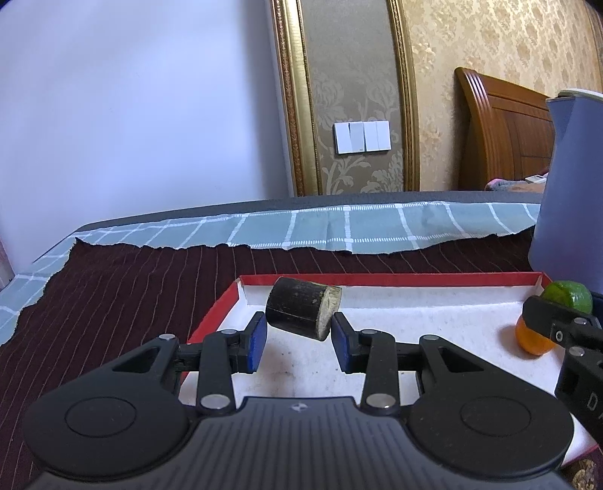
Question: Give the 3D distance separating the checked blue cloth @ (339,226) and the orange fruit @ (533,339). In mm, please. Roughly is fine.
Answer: about 321 millimetres

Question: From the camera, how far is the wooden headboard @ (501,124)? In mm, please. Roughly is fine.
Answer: about 759 millimetres

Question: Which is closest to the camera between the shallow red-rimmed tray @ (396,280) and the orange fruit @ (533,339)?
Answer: the orange fruit

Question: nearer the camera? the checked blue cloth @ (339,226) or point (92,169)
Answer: the checked blue cloth @ (339,226)

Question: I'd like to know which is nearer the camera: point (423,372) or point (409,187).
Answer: point (423,372)

